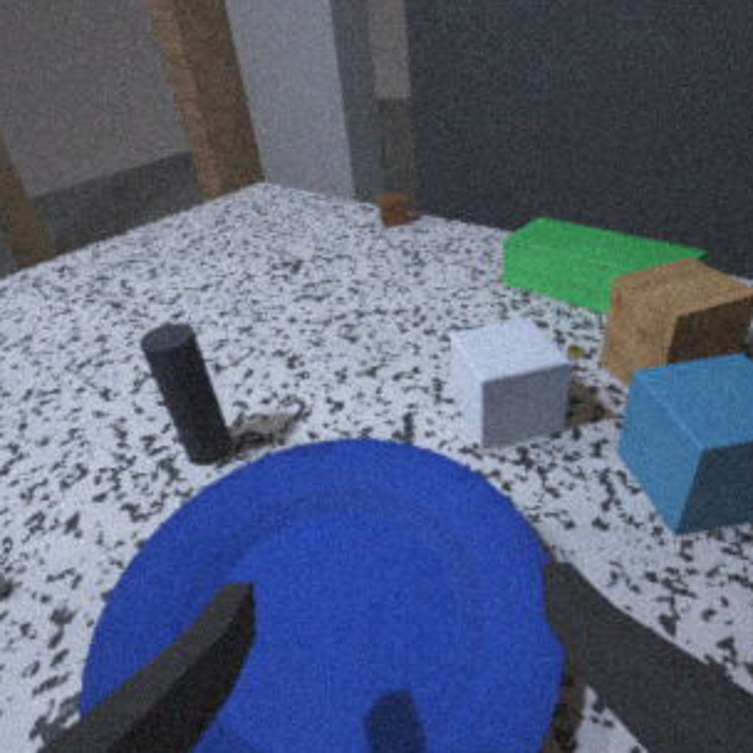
- Report the horizontal and vertical correction that brings the gripper in line with the plate near x=350, y=647.
A) 0.7 inches left, 1.8 inches down B) 0.7 inches left, 1.8 inches up
- A)
- where's the cylinder near x=187, y=392 from the tool tip, lateral vertical and depth
A) 4.2 inches right, 1.9 inches down, 5.0 inches forward B) 4.2 inches left, 1.9 inches down, 5.0 inches forward C) 4.2 inches left, 1.9 inches up, 5.0 inches forward D) 4.2 inches right, 1.9 inches up, 5.0 inches forward
- C)
- Work out how much the end effector should move sideways and vertically to point at the block near x=674, y=318.
A) 5.7 inches left, 3.4 inches down B) 5.7 inches right, 3.4 inches up C) 5.7 inches left, 3.4 inches up D) 5.7 inches right, 3.4 inches down
- B)
- Determine the lateral and vertical displacement of the end effector required to align it with the cube near x=509, y=382 in the gripper's frame.
A) 2.3 inches left, 2.1 inches up B) 2.3 inches right, 2.1 inches up C) 2.3 inches left, 2.1 inches down D) 2.3 inches right, 2.1 inches down
- B)
- Tell me how far the end effector's fingertips are from the cube near x=717, y=442.
A) 5.7 inches B) 12.0 inches
- A)
- Is my end effector aligned on the spot at pixel x=464, y=511 inside 0.64 inches?
A) Yes B) No
- B)
- sideways and vertical correction to aim the gripper at the spot at pixel x=50, y=380?
A) 9.8 inches right, 1.8 inches up B) 9.8 inches left, 1.8 inches down C) 9.8 inches right, 1.8 inches down D) 9.8 inches left, 1.8 inches up
- D)
